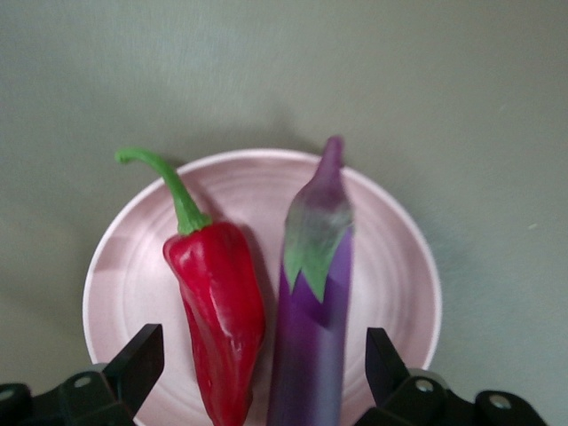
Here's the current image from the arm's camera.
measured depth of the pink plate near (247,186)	188mm
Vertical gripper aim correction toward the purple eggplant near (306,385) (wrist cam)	down
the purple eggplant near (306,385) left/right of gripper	right
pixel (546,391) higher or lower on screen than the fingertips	lower
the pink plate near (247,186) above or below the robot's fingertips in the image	above
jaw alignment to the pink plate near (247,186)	left: 11mm / up: 76mm
